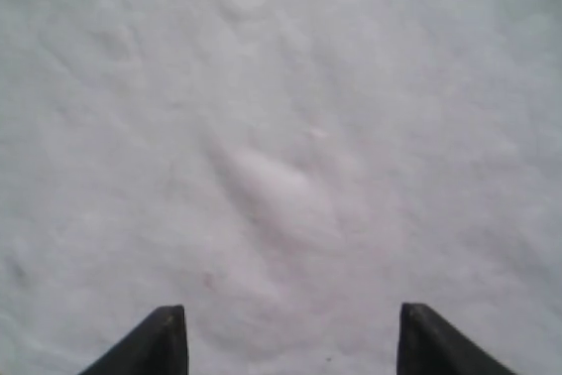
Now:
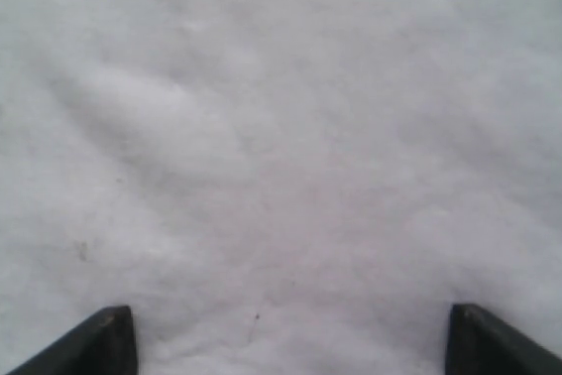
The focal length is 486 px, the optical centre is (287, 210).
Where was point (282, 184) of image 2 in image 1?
[365, 259]
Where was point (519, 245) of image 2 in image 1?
[552, 345]
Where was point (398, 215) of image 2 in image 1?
[453, 301]
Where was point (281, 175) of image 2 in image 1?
[364, 252]
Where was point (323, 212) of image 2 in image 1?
[393, 287]
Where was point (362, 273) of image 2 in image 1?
hidden
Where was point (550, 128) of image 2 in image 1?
out of view
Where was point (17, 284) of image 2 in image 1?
[157, 295]
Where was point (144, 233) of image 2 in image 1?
[255, 276]
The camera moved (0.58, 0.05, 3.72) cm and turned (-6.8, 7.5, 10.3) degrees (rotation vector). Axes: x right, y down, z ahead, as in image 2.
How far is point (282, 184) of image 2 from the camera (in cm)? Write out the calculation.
Same point in image 1: (365, 259)
Lens distortion: small
With the camera's turn undone = (365, 259) rotated by (6.8, -7.5, -10.3) degrees = (303, 192)
Disparity in x = 303 - 282 = 21 px
Pixels from centre = 303 - 287 = 16 px
Depth = (focal length * move right - pixels from centre * move ahead) / disparity = (486 * 0.58 - 16 * 3.72) / 21 = (281.88 - 59.52) / 21 = 222.36 / 21 = 10.6 cm
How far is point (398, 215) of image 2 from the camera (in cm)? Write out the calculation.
Same point in image 1: (453, 301)
Lens distortion: small
With the camera's turn undone = (453, 301) rotated by (6.8, -7.5, -10.3) degrees = (391, 216)
Disparity in x = 391 - 398 = -7 px, too small to triangulate
Depth ≈ 11.6 cm
